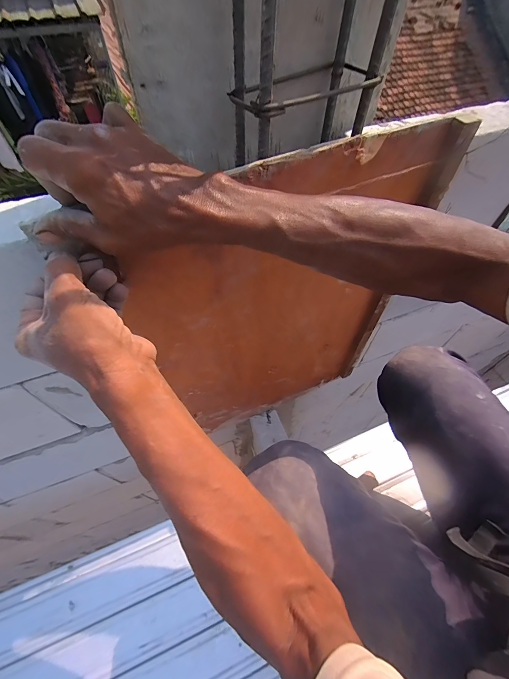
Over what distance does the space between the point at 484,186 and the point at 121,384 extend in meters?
0.646

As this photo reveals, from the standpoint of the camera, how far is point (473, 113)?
1.369ft

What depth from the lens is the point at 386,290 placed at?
0.946ft

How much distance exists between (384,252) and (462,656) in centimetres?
40.9

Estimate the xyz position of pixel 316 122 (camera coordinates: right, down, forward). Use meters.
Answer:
(0.075, -0.265, 0.367)

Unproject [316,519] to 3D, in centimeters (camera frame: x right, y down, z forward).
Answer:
(6.3, 18.3, 30.5)

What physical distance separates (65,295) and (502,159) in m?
0.629

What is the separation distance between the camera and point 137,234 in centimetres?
23.6

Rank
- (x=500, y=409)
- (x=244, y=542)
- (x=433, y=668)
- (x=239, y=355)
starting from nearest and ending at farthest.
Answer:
1. (x=244, y=542)
2. (x=433, y=668)
3. (x=500, y=409)
4. (x=239, y=355)

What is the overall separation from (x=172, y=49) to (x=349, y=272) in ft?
0.835

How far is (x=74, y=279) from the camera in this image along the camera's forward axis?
0.235 meters

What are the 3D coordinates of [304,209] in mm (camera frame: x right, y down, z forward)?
(41, -107, 246)

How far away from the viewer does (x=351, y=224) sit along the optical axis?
0.802 feet

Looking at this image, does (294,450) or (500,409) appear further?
(500,409)

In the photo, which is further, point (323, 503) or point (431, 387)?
point (431, 387)

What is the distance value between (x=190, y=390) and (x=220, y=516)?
1.186 ft

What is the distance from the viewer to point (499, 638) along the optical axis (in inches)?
13.40

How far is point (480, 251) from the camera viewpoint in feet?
0.799

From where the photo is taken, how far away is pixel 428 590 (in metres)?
0.328

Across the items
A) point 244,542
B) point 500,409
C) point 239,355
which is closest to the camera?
point 244,542

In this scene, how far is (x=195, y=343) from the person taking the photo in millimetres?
464

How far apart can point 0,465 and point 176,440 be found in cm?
53.1

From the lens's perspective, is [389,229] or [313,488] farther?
[313,488]
